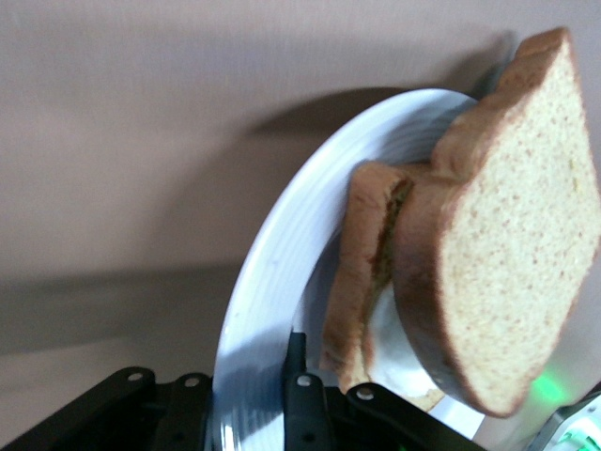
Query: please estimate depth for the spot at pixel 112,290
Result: approximately 15.8 centimetres
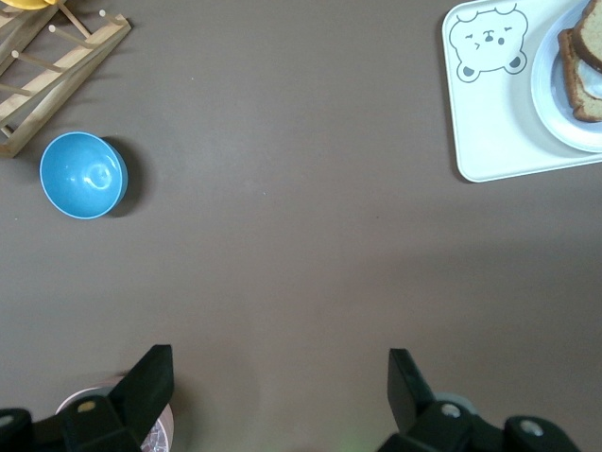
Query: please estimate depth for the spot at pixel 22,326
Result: approximately 67.3 centimetres
